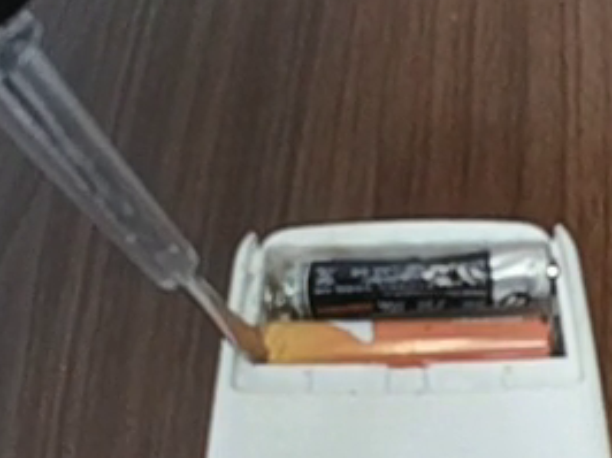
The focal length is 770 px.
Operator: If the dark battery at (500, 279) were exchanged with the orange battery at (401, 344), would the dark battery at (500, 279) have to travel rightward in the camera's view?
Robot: no
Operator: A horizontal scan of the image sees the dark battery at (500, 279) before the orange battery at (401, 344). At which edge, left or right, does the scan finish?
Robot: left
